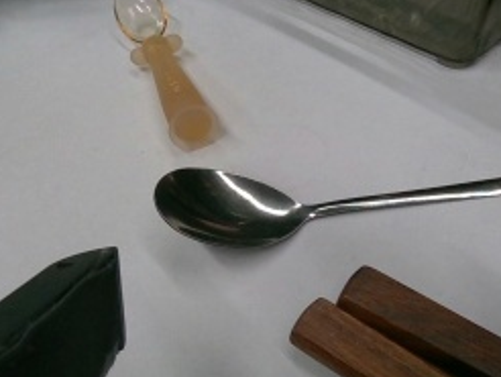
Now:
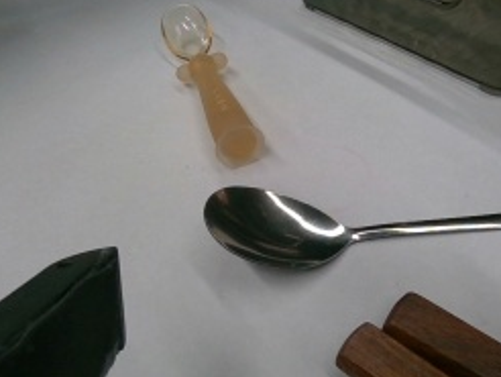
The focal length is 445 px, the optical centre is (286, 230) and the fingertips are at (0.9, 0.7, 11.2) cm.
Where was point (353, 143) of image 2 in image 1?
[310, 121]
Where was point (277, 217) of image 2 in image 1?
[230, 197]
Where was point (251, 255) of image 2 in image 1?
[204, 237]
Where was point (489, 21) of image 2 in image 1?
out of view
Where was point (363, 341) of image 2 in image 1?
[316, 316]
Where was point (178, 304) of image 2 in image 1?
[132, 290]
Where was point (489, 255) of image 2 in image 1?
[444, 227]
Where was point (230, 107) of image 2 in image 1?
[183, 89]
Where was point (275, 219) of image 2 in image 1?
[227, 199]
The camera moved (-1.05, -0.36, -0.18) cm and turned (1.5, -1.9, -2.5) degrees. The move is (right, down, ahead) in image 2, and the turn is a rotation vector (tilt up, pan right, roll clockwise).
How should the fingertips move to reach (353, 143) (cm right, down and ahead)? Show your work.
Same point in image 1: (310, 121)
Lens distortion: small
With the camera's turn undone = (310, 121) rotated by (-1.5, 1.9, 2.5) degrees = (329, 134)
Shift in x = 329 - 353 = -24 px
Pixels from centre = 329 - 286 = 43 px
Depth = (focal length * move right - pixels from centre * move ahead) / shift = (445 * (-1.05) - 43 * (-0.18)) / (-24) = (-467.25 - (-7.74)) / (-24) = -459.51 / (-24) = 19.1 cm
Right of the camera = (x - centre x) * depth / focal length = (353 - 286) * 19.1 / 445 = 2.9 cm
Down from the camera = (y - centre y) * depth / focal length = (143 - 230) * 19.1 / 445 = -3.7 cm
Offset = (right, down, depth) - fingertips = (2.9, -3.7, 19.1) - (0.9, 0.7, 11.2) = (2.0, -4.4, 7.9) cm
Would the fingertips close on that exact spot? no
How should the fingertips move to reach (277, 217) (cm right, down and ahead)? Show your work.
Same point in image 1: (230, 197)
Lens distortion: small
With the camera's turn undone = (230, 197) rotated by (-1.5, 1.9, 2.5) degrees = (246, 207)
Shift in x = 246 - 277 = -31 px
Pixels from centre = 246 - 286 = -40 px
Depth = (focal length * move right - pixels from centre * move ahead) / shift = (445 * (-1.05) - (-40) * (-0.18)) / (-31) = (-467.25 - 7.2) / (-31) = -474.45 / (-31) = 15.3 cm
Right of the camera = (x - centre x) * depth / focal length = (277 - 286) * 15.3 / 445 = -0.3 cm
Down from the camera = (y - centre y) * depth / focal length = (217 - 230) * 15.3 / 445 = -0.4 cm
Offset = (right, down, depth) - fingertips = (-0.3, -0.4, 15.3) - (0.9, 0.7, 11.2) = (-1.2, -1.1, 4.1) cm
Would the fingertips close on that exact spot? no
